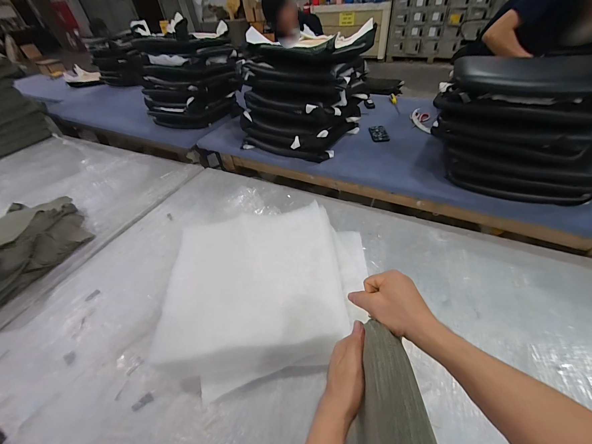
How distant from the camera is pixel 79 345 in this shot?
820 mm

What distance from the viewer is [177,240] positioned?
1099mm

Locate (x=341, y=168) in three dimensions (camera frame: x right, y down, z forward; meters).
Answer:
(0.211, -0.252, 1.216)

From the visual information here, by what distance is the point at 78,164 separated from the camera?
167.5 cm

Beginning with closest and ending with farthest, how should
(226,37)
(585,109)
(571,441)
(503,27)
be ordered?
(571,441), (585,109), (503,27), (226,37)

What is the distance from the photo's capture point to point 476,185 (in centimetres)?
99.5

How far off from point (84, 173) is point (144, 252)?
97.3 centimetres

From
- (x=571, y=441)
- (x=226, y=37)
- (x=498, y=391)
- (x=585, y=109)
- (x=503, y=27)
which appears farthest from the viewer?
(x=226, y=37)

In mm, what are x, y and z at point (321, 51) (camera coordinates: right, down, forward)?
(100, -658, 1004)

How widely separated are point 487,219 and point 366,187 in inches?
18.92

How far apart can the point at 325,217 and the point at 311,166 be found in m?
0.381

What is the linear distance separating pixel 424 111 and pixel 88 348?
73.37 inches

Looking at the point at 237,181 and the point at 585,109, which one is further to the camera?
the point at 237,181

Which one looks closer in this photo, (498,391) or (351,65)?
(498,391)

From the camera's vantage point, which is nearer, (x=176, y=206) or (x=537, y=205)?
(x=537, y=205)

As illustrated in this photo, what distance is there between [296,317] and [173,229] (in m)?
0.746

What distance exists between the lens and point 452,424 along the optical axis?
1.951 ft

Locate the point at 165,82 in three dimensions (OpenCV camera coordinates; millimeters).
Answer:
(-728, -775, 1450)

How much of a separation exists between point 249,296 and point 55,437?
577mm

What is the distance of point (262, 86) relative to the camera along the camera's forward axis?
121.8cm

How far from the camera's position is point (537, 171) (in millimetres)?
861

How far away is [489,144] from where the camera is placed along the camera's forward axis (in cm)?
89.2

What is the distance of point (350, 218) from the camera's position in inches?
44.67
